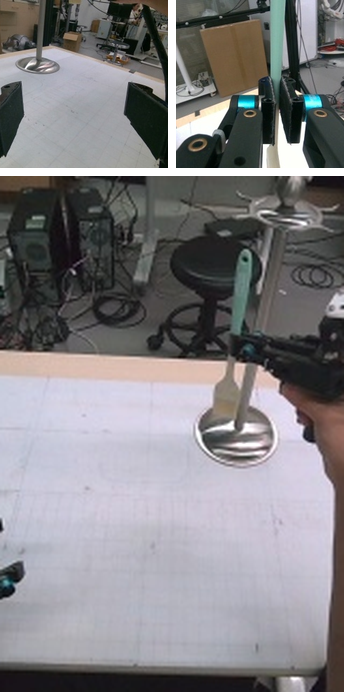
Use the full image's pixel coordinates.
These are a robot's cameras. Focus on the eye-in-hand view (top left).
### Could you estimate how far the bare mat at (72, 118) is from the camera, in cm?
29.4 cm

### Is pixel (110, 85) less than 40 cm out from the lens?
nope

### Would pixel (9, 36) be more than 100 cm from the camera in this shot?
yep

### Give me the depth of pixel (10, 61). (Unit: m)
0.482 m

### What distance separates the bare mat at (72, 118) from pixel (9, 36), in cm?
299.1 cm

